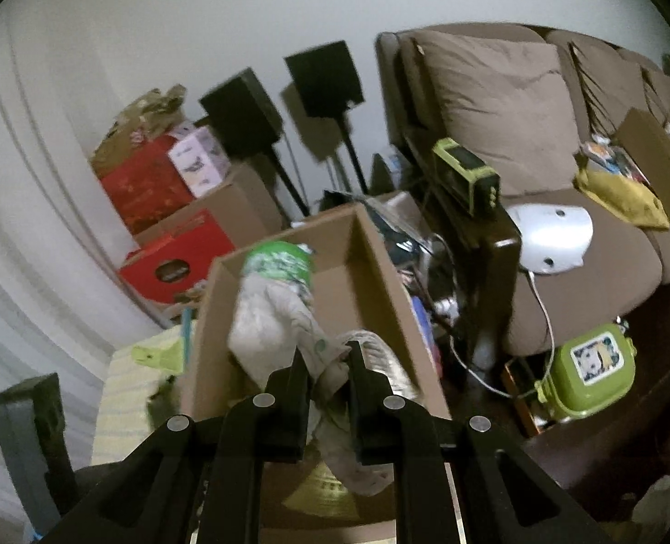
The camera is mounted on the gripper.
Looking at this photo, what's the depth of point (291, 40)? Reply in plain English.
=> Point (291, 40) appears at a camera distance of 27.5in.
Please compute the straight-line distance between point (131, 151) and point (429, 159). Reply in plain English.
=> Taking depth into account, point (131, 151) and point (429, 159) are 30.1in apart.
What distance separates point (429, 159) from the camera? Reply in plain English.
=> Relative to the camera, point (429, 159) sits at a depth of 25.1in.
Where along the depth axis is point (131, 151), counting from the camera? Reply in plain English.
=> The z-distance from the camera to point (131, 151) is 21.3in.
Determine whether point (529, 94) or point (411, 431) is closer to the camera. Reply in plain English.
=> Comparing point (529, 94) and point (411, 431), the smaller distance from the camera belongs to point (411, 431).
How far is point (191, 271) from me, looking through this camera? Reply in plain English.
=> The photo places point (191, 271) at a depth of 26.8in.
